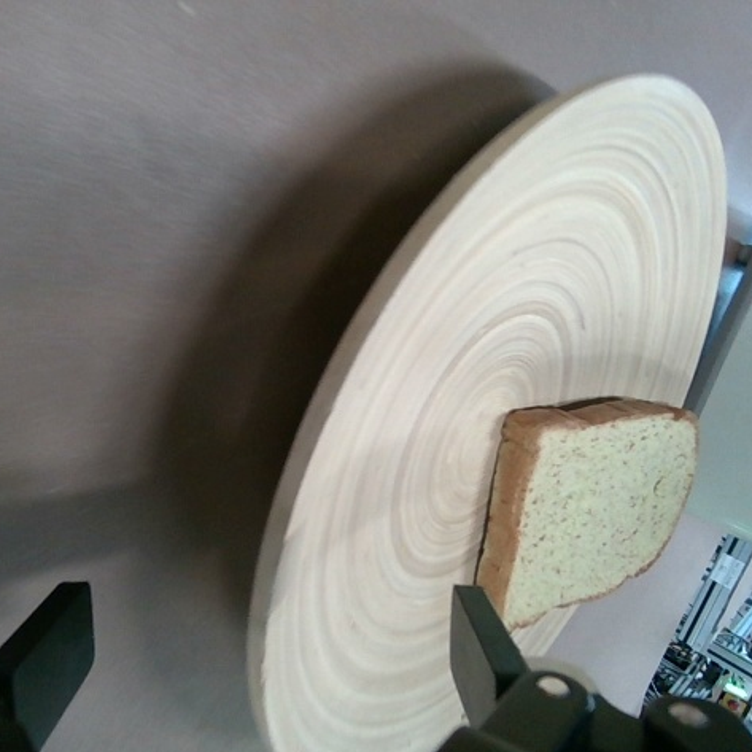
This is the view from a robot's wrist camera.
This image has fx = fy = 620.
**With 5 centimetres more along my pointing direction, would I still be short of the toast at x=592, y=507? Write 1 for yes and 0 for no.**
1

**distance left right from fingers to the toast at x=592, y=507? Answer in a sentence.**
It comes to 13.9 centimetres to the right.

